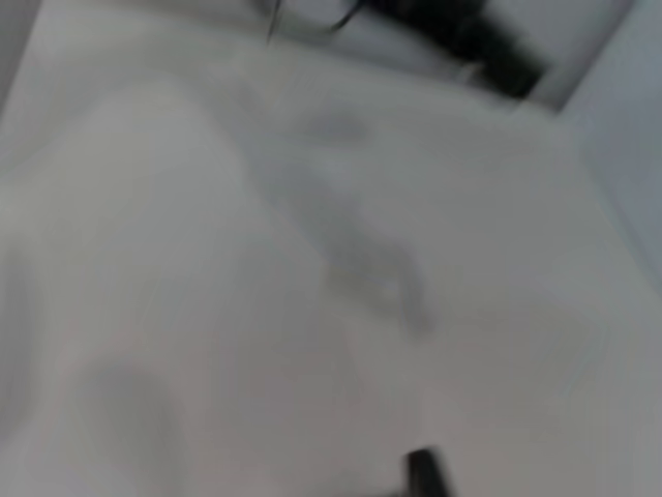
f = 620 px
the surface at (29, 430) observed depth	34 centimetres.
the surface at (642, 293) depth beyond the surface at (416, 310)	13 centimetres.
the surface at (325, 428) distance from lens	40 centimetres.
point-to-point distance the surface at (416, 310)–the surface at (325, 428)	14 centimetres.
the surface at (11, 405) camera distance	34 centimetres.
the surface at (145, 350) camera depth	39 centimetres.
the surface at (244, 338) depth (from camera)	42 centimetres.
